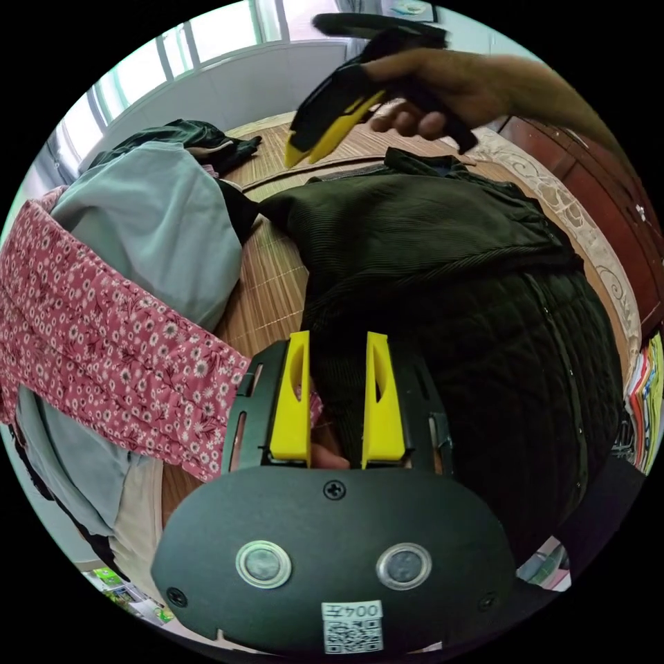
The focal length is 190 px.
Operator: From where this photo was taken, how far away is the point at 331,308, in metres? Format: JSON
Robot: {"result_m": 0.145}
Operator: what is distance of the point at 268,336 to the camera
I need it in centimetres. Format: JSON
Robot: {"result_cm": 17.7}
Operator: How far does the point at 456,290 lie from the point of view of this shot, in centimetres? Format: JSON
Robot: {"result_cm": 16.6}
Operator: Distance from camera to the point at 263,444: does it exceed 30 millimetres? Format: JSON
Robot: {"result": true}
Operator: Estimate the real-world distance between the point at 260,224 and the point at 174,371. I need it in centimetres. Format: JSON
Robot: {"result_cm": 21.0}
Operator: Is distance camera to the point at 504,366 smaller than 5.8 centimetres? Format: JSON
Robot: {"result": false}
